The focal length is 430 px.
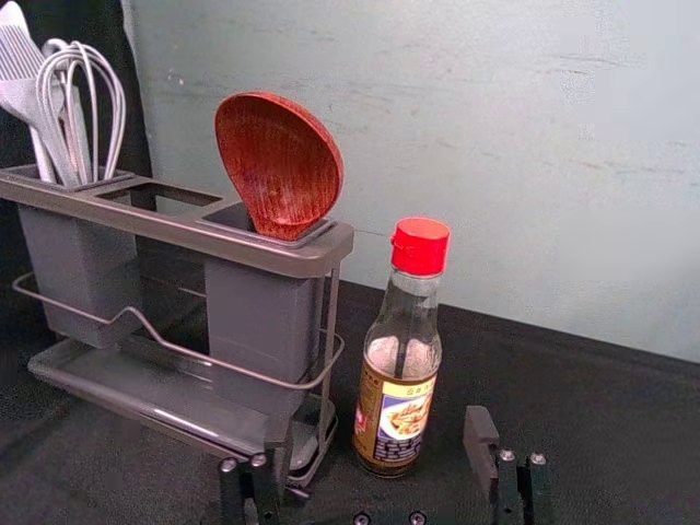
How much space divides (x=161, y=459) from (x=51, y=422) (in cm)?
8.9

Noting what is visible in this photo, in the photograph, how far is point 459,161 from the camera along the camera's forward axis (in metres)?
0.722

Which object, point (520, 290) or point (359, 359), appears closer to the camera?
point (359, 359)

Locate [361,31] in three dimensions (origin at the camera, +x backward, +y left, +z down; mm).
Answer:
(-687, -19, -373)

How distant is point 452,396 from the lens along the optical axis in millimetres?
362

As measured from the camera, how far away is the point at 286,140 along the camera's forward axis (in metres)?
0.184

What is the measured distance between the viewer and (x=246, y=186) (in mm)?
208

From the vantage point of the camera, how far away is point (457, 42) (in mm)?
651

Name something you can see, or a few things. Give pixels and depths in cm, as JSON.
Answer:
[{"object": "bottle", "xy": [401, 362], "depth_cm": 24.4}]

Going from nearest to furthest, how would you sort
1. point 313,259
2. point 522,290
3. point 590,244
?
point 313,259 < point 590,244 < point 522,290

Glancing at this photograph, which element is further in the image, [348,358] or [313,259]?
[348,358]

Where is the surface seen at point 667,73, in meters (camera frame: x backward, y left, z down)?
(-0.589, -0.439, -0.262)

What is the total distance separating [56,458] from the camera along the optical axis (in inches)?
10.58

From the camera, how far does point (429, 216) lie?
2.548 ft

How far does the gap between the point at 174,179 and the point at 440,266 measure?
82.6 cm

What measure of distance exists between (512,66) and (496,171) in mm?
159

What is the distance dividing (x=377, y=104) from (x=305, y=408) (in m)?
0.567

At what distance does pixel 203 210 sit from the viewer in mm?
242
